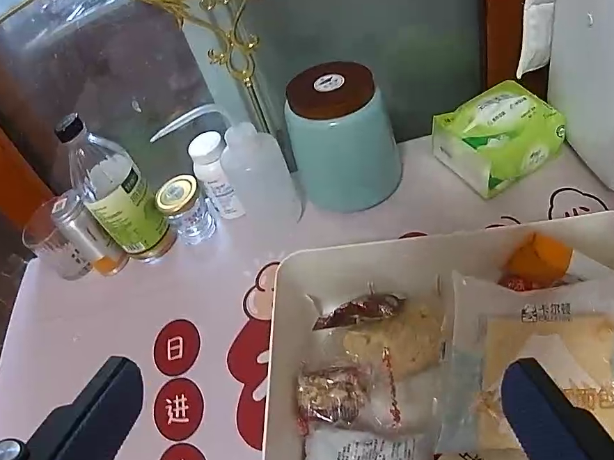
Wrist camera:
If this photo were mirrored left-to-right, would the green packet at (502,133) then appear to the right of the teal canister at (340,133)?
no
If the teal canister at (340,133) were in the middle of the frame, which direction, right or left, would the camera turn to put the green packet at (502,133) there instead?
right
